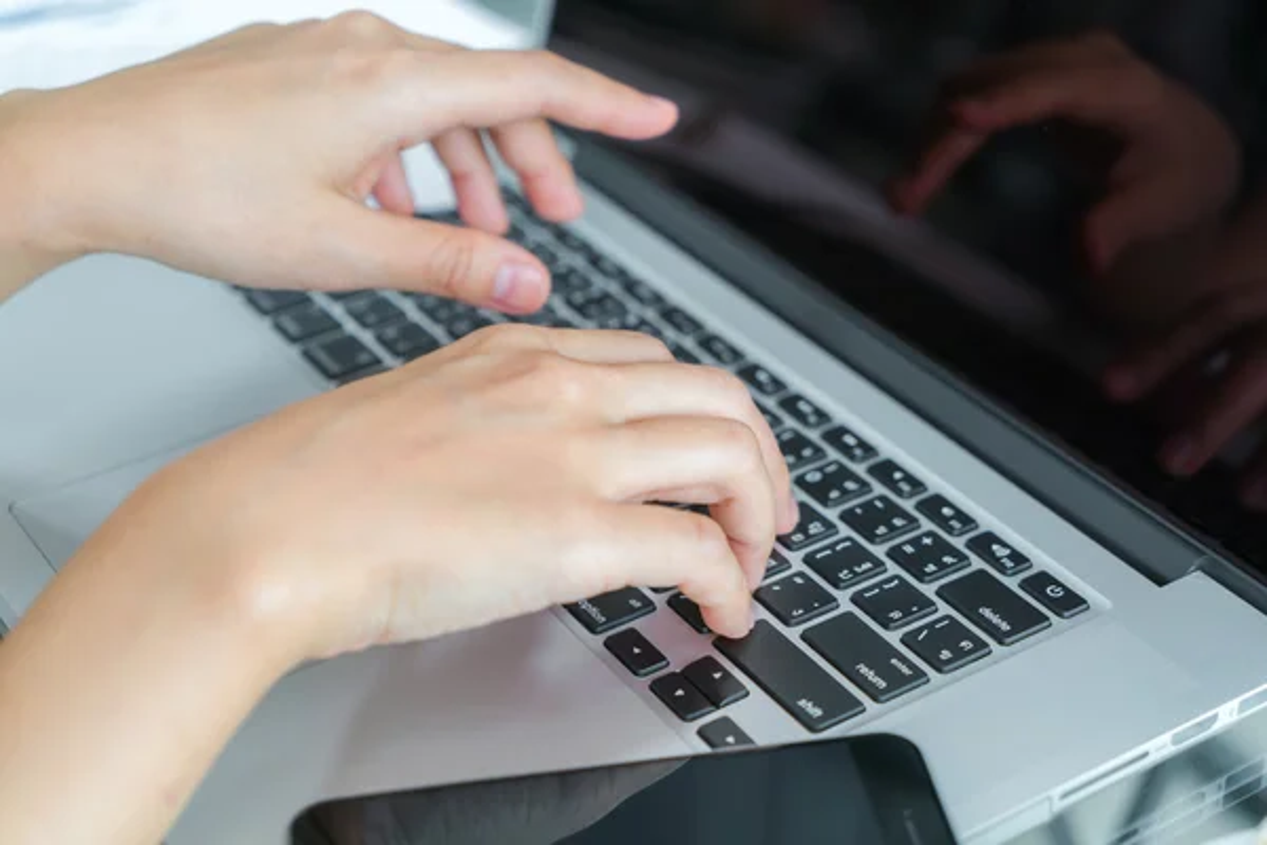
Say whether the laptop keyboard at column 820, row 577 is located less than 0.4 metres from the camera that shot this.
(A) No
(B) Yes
A
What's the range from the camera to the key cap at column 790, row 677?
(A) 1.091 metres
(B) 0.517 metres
B
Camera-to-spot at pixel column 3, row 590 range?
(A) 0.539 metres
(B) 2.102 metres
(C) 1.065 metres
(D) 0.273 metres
A
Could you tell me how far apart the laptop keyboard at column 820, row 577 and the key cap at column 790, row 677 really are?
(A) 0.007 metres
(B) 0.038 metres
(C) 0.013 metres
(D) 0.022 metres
B
